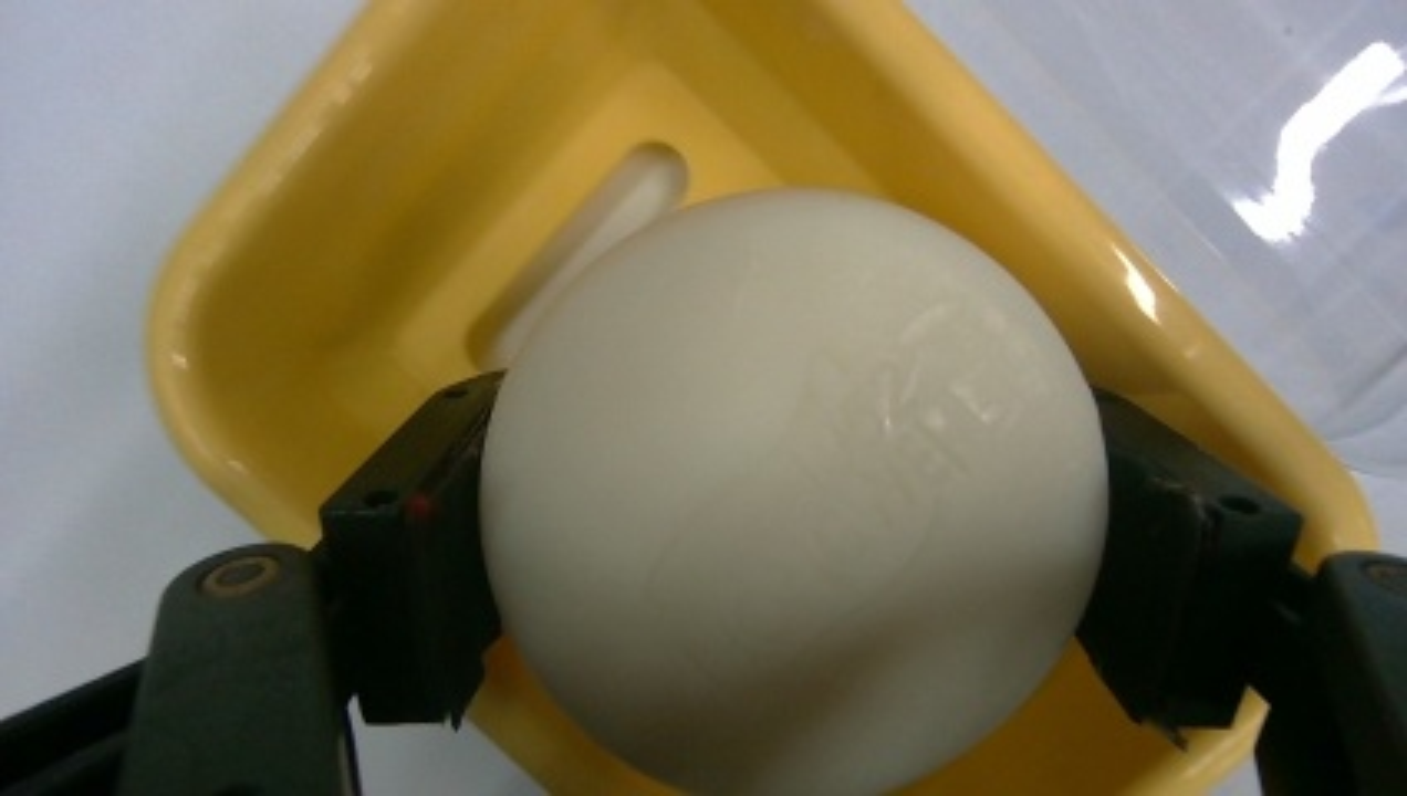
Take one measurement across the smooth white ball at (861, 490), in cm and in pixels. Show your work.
Actual size: about 6.5 cm
Endpoints: (482, 490), (1103, 490)
Size in pixels = 1103 - 482 = 621 px
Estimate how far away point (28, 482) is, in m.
0.129
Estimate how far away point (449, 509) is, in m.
0.074
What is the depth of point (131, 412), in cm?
12.6
